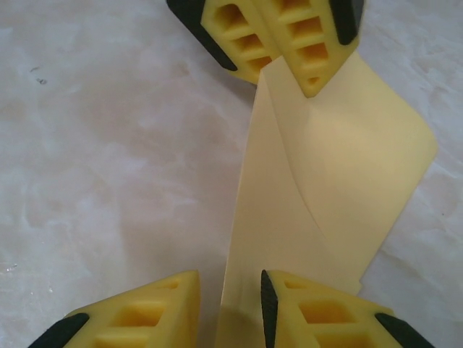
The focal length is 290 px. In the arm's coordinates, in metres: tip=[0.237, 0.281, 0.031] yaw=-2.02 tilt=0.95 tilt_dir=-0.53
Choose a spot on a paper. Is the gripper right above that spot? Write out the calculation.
Paper: at (336, 159)
Going straight down, the gripper lands at: (227, 291)
Gap right in the picture: about 0.055 m
Gap up in the picture: about 0.063 m
Picture right, in the arm's axes = (cos(yaw), sin(yaw)) = (cos(-2.02), sin(-2.02)) = (-0.434, -0.901)
Picture up, in the arm's axes = (-sin(yaw), cos(yaw)) = (0.901, -0.434)
Move = gap right * picture right + gap up * picture up = 0.055 * (-0.434, -0.901) + 0.063 * (0.901, -0.434) = (0.033, -0.077) m
Goal = tip + move = (0.237, 0.281) + (0.033, -0.077) = (0.270, 0.204) m
Length of the move = sqrt(0.033^2 + (-0.077)^2) = 0.084 m
Lined up (within 0.02 m)? 0.084 >= 0.02, so no
